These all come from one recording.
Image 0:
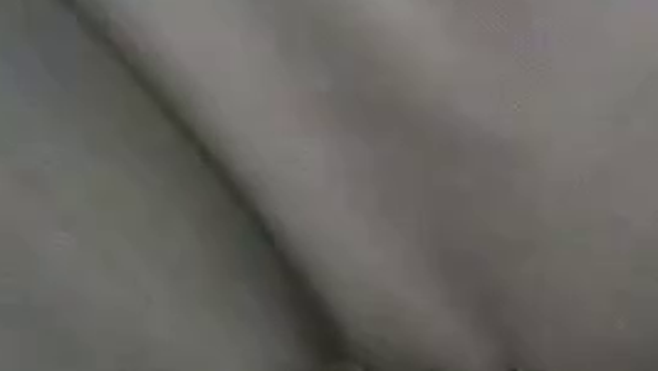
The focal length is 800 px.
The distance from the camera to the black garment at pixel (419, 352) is 106 mm.
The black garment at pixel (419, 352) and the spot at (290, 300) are 19 mm apart.
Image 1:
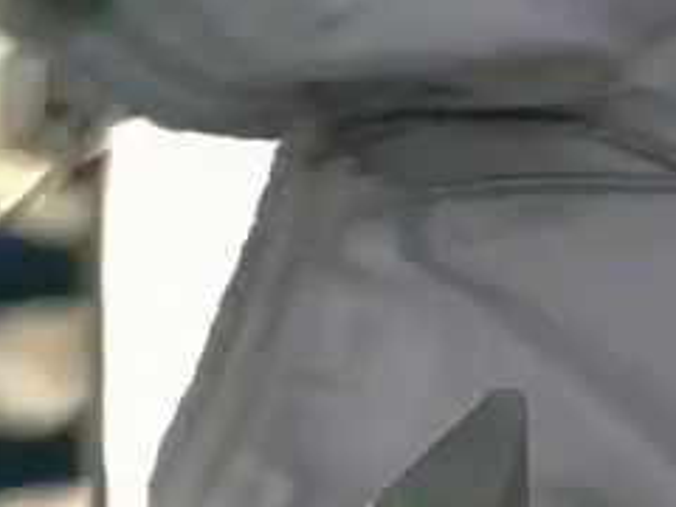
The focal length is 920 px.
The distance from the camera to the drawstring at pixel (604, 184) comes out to 334 mm.
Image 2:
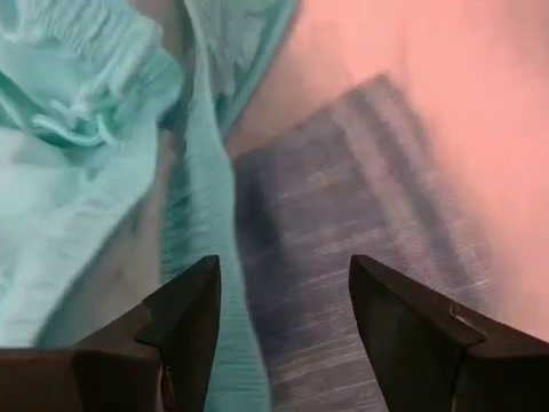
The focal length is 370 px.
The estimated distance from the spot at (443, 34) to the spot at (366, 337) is 153 mm.
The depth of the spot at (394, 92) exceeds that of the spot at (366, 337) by 83 mm.
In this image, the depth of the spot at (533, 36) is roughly 167 mm.
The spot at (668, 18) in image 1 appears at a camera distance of 316 mm.
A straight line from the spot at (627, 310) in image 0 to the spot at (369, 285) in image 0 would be 38 mm long.
